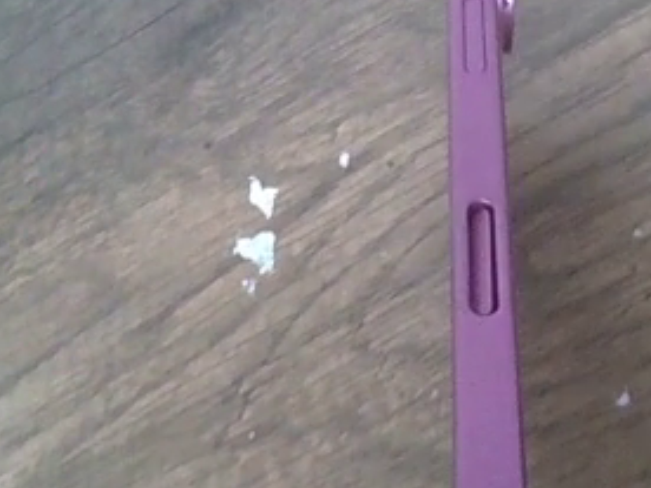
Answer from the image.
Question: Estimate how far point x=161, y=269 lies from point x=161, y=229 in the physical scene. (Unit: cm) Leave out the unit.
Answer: 1.4

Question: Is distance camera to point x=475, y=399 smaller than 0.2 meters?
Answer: yes

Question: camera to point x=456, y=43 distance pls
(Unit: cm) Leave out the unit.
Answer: 13.1

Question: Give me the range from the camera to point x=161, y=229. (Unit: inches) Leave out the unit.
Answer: 10.9

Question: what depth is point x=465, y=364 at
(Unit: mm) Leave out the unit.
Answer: 99

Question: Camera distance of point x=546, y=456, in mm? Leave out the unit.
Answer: 174

